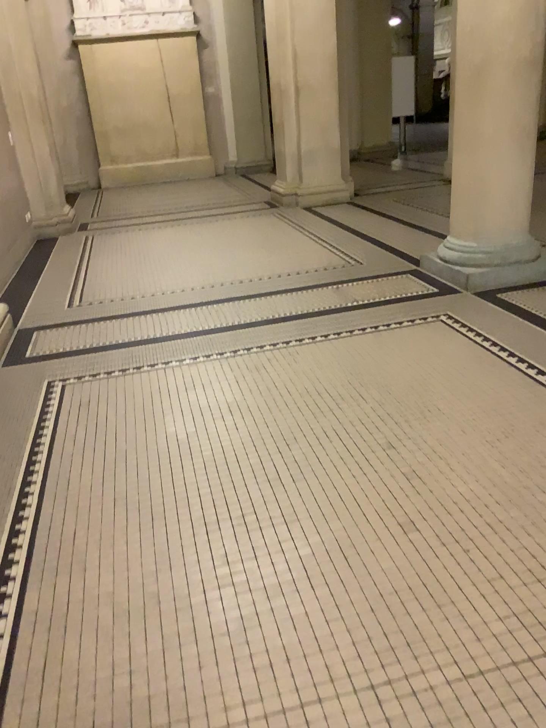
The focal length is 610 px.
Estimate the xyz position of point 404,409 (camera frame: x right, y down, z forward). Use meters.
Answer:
(0.60, 0.24, 2.73)

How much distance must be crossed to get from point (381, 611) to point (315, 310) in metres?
2.62

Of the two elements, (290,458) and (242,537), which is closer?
(242,537)

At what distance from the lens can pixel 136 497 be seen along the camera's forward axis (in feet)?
7.48

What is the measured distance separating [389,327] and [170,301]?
5.49 ft

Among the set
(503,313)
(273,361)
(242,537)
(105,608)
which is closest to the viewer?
(105,608)

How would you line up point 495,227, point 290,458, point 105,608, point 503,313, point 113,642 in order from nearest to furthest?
point 113,642, point 105,608, point 290,458, point 503,313, point 495,227

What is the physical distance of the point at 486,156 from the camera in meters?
4.01

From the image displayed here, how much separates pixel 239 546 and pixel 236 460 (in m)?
0.52

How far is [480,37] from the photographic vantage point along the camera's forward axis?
148 inches

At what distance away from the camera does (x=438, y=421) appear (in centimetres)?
262

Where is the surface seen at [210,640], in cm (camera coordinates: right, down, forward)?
(-17, 77, 164)

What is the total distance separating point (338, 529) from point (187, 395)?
1.32 m

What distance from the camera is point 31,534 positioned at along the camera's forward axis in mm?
2143

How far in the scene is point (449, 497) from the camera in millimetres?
2117

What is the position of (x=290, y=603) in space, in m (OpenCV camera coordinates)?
(0.05, 0.71, 1.73)

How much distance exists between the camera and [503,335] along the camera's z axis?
3395 mm

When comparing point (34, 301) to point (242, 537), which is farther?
point (34, 301)

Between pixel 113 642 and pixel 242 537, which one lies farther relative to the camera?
pixel 242 537

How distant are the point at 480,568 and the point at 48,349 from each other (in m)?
2.96

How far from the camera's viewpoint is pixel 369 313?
12.9ft

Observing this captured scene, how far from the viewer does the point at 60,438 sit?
9.12 feet

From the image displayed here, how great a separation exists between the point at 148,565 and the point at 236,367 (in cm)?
158
